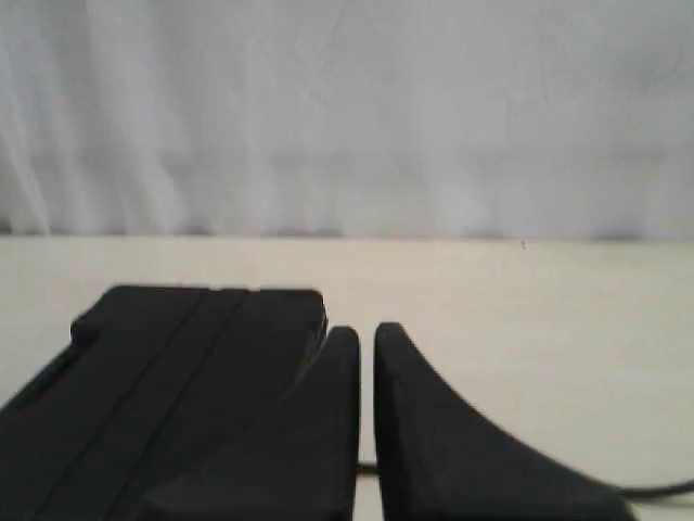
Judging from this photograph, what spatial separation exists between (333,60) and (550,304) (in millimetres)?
390

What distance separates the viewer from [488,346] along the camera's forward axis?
0.516 metres

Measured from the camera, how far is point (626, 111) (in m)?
0.677

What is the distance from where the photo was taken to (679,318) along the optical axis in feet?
1.849

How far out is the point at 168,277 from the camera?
67.4 centimetres

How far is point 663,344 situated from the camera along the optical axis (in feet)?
1.708

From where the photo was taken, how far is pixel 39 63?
0.708 meters

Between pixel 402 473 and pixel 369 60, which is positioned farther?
pixel 369 60

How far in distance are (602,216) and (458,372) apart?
39.2 cm

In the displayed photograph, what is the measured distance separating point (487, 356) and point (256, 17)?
1.562 feet

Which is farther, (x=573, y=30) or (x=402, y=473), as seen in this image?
(x=573, y=30)

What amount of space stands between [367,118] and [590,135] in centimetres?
28.8

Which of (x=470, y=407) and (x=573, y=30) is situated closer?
(x=470, y=407)

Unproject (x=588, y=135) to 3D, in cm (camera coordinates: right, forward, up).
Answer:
(31.2, 69.4, 13.4)

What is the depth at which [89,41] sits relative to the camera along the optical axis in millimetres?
688

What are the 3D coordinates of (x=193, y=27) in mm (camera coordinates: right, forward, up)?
(-189, 669, 262)

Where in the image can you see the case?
[164, 380]

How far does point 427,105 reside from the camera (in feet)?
2.263
